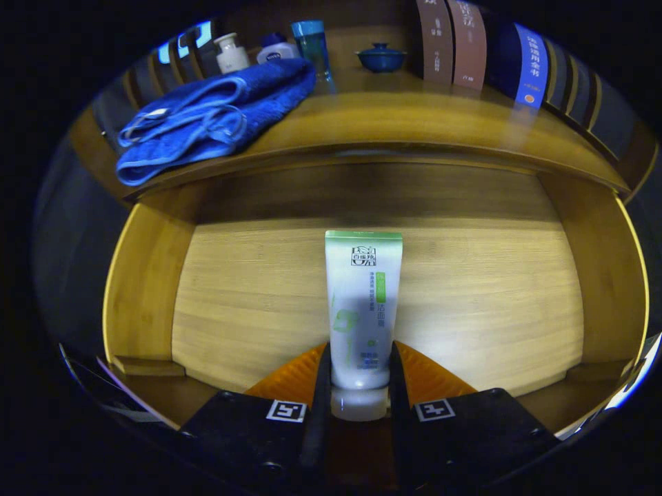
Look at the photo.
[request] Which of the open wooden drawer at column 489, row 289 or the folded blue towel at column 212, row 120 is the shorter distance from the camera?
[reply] folded blue towel
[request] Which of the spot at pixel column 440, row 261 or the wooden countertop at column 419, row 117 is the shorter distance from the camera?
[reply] wooden countertop at column 419, row 117
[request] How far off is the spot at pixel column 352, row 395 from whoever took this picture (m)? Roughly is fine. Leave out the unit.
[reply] 0.10
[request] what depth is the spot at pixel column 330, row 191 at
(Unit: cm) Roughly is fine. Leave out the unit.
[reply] 24
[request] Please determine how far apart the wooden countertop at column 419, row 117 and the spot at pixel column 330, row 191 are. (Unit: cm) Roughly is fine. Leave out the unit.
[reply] 14
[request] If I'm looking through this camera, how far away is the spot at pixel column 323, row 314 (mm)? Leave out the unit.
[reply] 186
